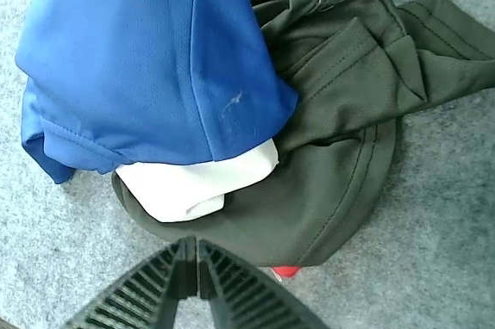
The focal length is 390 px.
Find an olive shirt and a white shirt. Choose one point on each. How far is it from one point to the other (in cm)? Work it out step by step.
Olive shirt: pixel (331, 172), depth ≈ 21.1 cm
White shirt: pixel (197, 181), depth ≈ 21.8 cm
Difference in the image plane ≈ 7.3 cm
Depth difference = 21.8 − 21.1 = 0.7 cm
Straight-line distance = √(difference in the image plane² + depth difference²) = √(7.3² + 0.7²) = 7.3 cm
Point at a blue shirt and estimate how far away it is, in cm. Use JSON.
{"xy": [140, 70], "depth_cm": 18.0}
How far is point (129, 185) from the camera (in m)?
0.237
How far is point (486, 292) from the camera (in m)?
0.206
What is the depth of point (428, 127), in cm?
22.6
